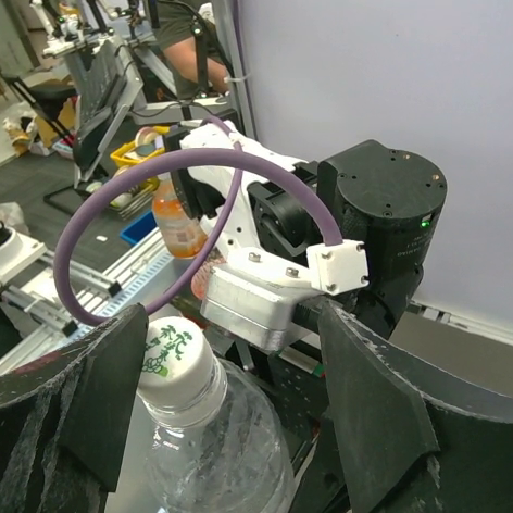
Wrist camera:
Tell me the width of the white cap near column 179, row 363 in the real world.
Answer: About 2.6 cm, judging by the image.
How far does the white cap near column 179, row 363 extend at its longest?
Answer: around 3.8 cm
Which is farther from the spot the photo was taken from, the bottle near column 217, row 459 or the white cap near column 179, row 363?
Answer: The bottle is more distant.
